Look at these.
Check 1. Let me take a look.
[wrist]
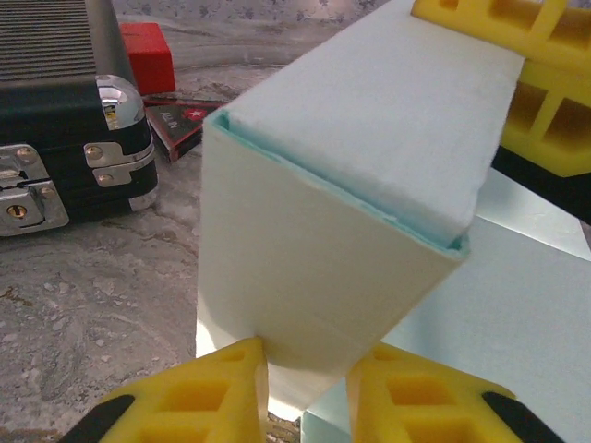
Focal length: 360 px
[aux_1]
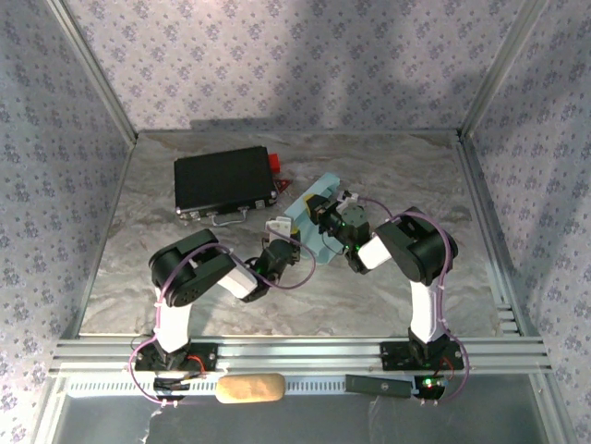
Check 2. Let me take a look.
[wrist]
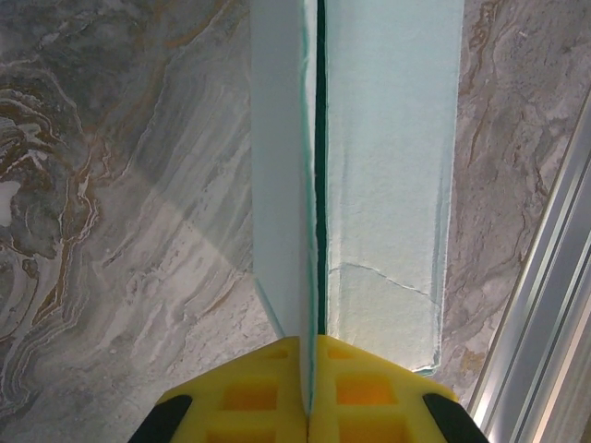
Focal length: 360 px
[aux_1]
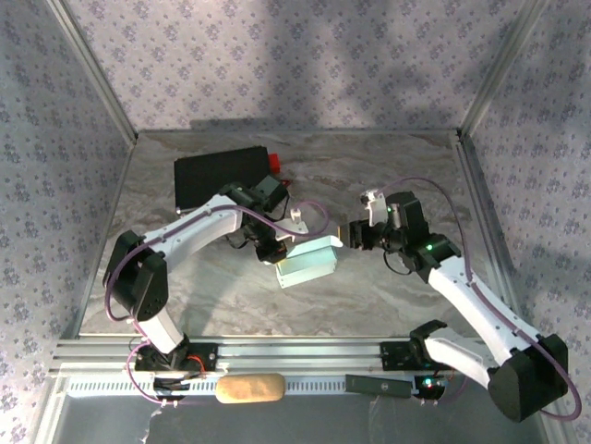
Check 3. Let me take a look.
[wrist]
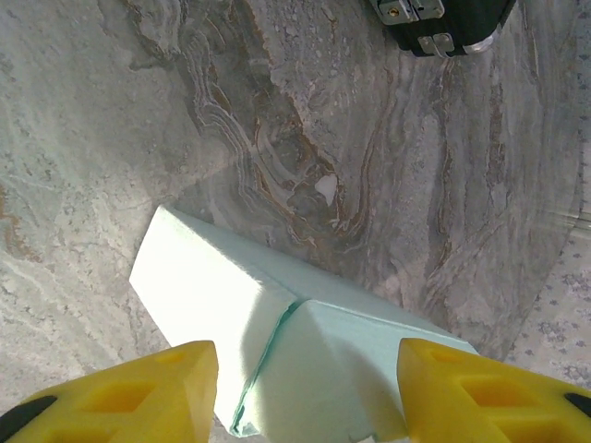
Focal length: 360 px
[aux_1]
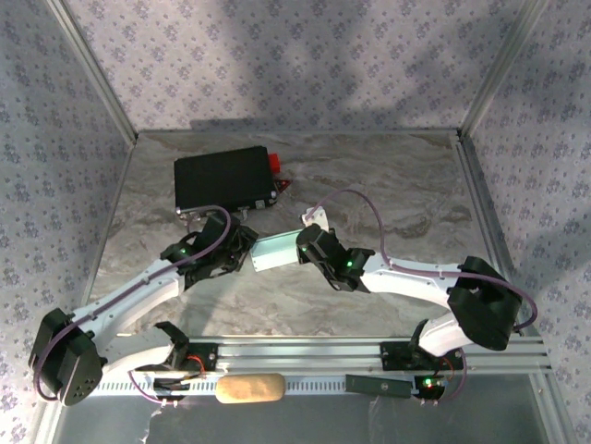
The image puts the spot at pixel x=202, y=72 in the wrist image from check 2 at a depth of 6.9 inches.
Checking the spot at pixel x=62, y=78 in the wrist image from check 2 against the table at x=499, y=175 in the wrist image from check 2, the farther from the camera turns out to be the table at x=499, y=175 in the wrist image from check 2.
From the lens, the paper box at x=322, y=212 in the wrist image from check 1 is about 2.0 inches away.
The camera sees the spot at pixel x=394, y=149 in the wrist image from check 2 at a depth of 3.5 inches.
